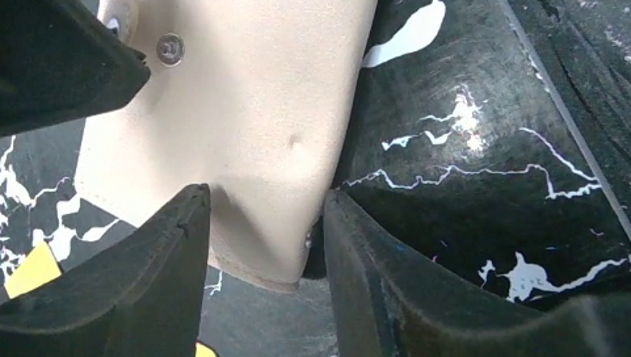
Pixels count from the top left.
The point at x=125, y=184 sits deeper in the scene than the point at x=332, y=218, by 3.6 centimetres.
Between the point at x=327, y=47 and the point at x=228, y=348, the nearer to the camera turns out to be the point at x=327, y=47.
Measured in 3D, the distance from the point at x=277, y=26 to the point at x=17, y=316 is 9.5 centimetres.
